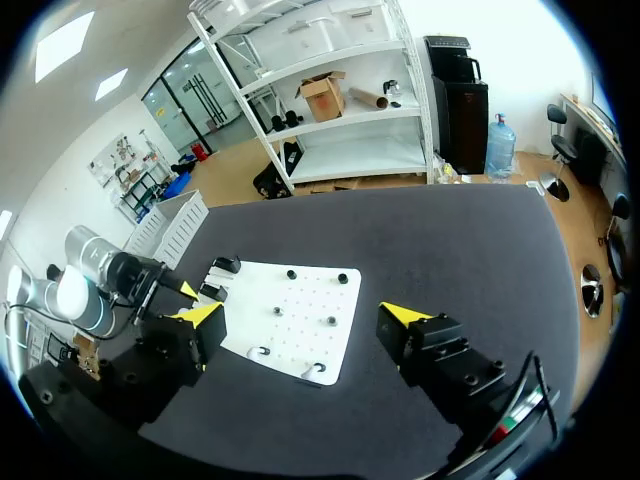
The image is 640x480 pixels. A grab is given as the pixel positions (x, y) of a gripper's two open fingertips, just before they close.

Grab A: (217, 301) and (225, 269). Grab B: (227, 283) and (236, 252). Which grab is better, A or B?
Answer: B

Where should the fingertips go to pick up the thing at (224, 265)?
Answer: [[218, 280], [240, 254]]

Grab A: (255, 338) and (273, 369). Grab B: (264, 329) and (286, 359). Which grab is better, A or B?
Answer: A

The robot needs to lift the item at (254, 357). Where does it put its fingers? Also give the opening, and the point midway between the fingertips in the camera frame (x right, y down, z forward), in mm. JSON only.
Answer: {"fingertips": [[252, 339], [274, 369]], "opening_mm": 57, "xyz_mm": [-59, 160, 243]}

